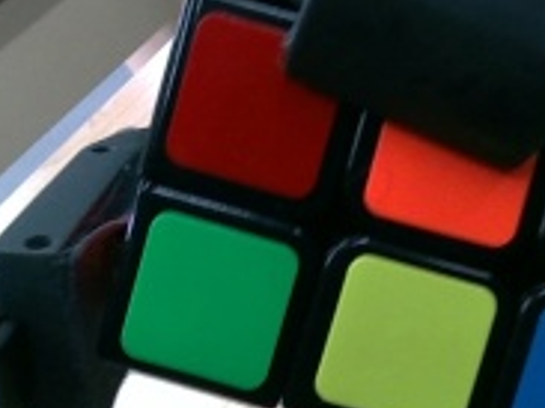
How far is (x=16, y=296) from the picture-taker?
71 mm

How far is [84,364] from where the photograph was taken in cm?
7.3

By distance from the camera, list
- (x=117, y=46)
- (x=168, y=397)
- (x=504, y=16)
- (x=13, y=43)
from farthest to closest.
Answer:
(x=117, y=46)
(x=13, y=43)
(x=168, y=397)
(x=504, y=16)

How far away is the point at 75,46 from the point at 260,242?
1780mm

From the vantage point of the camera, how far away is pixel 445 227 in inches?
2.99

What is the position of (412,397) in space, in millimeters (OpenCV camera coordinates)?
(17, 24, 80)

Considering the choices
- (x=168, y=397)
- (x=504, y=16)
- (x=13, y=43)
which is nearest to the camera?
(x=504, y=16)

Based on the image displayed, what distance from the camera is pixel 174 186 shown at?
66 mm

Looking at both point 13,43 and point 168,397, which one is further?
point 13,43

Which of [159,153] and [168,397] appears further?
[168,397]

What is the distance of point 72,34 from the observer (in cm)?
170.9

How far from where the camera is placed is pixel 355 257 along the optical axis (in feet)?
0.239

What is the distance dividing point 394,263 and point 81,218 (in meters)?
0.037

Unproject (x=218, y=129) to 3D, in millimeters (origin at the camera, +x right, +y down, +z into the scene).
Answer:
(-5, -8, 65)

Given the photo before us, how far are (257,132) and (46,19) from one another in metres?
1.757

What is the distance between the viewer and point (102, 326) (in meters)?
0.072

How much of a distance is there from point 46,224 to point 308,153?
0.030 meters

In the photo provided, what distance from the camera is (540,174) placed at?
0.064 m

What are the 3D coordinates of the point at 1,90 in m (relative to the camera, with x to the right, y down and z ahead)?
(-0.659, -0.278, 1.598)

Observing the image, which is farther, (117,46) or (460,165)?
(117,46)

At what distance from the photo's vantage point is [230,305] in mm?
67

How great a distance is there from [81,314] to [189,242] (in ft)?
0.049
